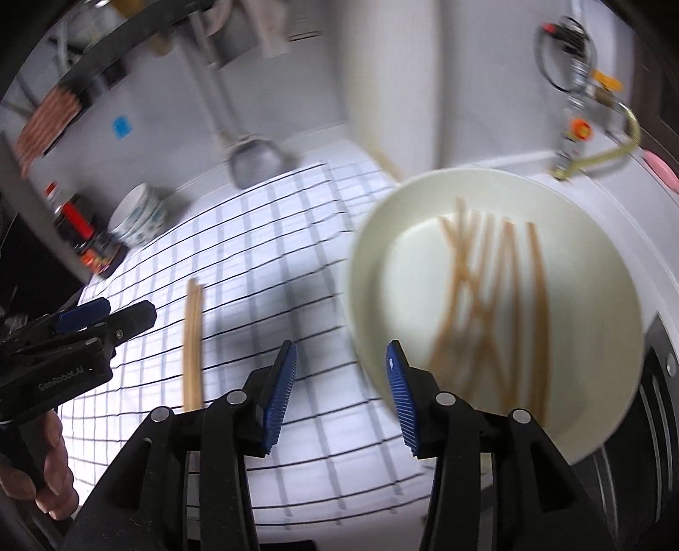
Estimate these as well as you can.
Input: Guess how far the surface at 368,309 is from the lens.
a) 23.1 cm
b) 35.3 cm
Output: a)
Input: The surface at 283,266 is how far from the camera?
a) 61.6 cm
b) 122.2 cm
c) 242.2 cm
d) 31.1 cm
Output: d)
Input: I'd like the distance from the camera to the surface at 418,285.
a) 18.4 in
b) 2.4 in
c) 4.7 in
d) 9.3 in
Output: d)
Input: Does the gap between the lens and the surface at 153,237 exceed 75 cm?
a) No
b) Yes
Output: a)
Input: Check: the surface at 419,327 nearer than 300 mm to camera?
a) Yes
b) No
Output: a)
